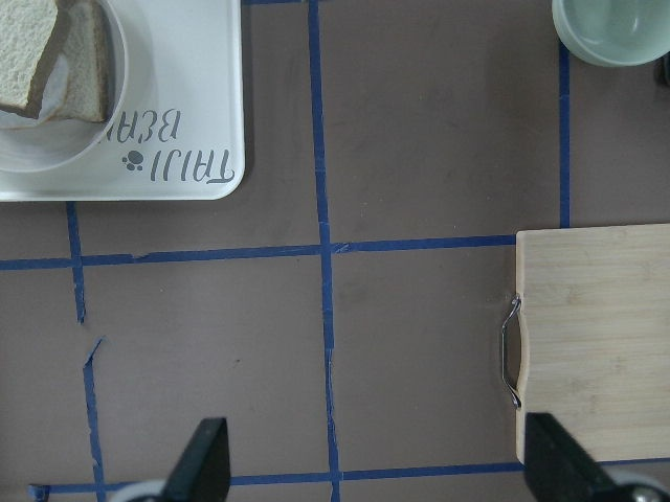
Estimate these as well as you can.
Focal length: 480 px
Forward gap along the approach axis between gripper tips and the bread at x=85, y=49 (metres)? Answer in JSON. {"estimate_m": 0.291}
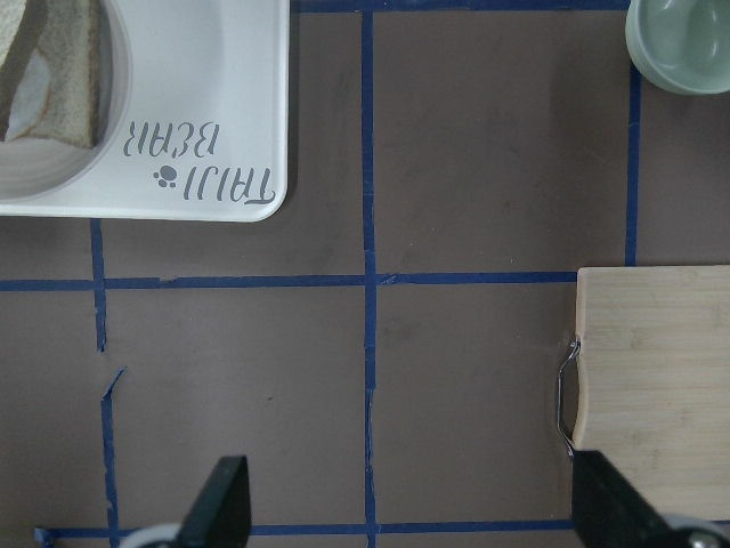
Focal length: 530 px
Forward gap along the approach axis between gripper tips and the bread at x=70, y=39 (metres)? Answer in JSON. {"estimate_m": 0.265}
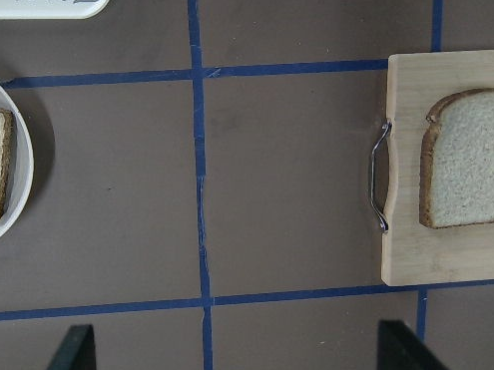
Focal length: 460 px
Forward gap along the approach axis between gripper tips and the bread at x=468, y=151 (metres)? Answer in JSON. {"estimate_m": 0.296}
